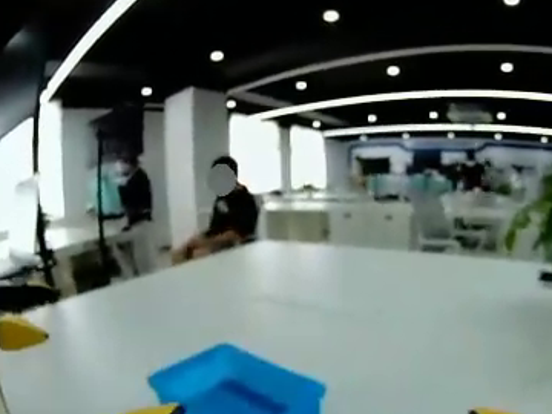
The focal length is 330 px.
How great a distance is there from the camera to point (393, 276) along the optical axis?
803 mm

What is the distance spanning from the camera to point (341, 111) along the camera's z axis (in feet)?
17.089

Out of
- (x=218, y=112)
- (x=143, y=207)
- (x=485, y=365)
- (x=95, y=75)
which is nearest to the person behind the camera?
(x=485, y=365)

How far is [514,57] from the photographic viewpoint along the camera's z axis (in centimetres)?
292.4

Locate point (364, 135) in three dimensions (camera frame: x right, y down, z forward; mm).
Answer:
(1462, -1243, 5303)

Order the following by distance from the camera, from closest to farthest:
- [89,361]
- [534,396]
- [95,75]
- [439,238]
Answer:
1. [534,396]
2. [89,361]
3. [439,238]
4. [95,75]

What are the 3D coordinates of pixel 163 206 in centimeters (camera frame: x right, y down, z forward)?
(-173.4, -4.8, 479.0)

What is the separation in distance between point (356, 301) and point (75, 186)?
432.5cm

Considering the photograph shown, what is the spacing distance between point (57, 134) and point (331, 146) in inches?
170.06

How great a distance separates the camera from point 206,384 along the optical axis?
0.357 metres

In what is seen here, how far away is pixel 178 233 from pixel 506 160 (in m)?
5.159

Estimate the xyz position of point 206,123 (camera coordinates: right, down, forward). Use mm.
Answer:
(-946, -1126, 4190)

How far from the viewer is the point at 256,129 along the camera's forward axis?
5.368 metres

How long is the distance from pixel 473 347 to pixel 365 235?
8.131 feet

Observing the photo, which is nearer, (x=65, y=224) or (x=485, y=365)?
(x=485, y=365)

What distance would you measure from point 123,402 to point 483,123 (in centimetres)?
566.9

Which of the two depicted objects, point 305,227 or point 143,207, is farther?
point 305,227

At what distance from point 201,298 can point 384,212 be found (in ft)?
7.519

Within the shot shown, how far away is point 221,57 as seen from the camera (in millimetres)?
3606

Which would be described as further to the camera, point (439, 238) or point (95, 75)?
point (95, 75)

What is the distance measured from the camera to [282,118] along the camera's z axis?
5426 millimetres

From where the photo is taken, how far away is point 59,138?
11.734 ft

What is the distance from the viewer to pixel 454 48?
10.008 ft
